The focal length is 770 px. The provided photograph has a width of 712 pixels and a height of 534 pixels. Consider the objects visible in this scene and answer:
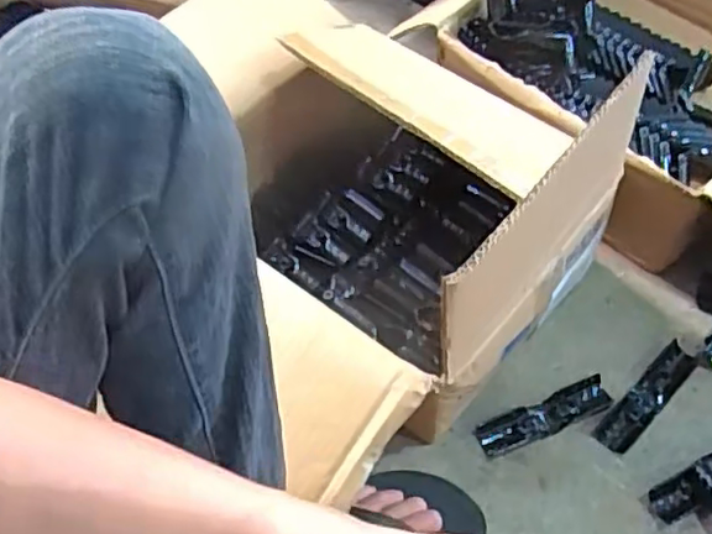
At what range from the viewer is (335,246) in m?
0.775

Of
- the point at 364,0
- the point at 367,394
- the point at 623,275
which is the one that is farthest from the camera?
the point at 364,0

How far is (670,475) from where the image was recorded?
2.151ft

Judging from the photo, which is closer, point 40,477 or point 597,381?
point 40,477

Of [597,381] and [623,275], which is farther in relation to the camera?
[623,275]

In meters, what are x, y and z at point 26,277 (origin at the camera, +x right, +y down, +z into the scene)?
(-0.150, 0.005, 0.358)

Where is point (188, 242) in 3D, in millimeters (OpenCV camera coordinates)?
(-84, -12, 390)

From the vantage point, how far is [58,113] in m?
0.339

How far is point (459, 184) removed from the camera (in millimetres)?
813

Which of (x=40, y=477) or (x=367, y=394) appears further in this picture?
(x=367, y=394)

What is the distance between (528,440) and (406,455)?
0.363 feet

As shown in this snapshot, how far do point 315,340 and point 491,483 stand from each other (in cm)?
21.3

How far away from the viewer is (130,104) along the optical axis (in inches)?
13.76

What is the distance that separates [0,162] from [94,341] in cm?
9.7

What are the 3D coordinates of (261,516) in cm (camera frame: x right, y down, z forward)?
(-4.3, 11.2, 35.0)

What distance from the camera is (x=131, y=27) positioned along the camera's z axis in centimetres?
35.7

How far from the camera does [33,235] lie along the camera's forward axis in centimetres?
35.3

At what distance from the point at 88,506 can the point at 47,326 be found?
0.298 ft

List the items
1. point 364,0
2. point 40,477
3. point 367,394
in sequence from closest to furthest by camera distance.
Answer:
1. point 40,477
2. point 367,394
3. point 364,0

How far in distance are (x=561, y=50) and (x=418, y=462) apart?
0.434m

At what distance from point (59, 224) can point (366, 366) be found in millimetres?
290

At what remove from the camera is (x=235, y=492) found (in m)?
0.354

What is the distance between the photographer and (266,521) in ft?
1.145
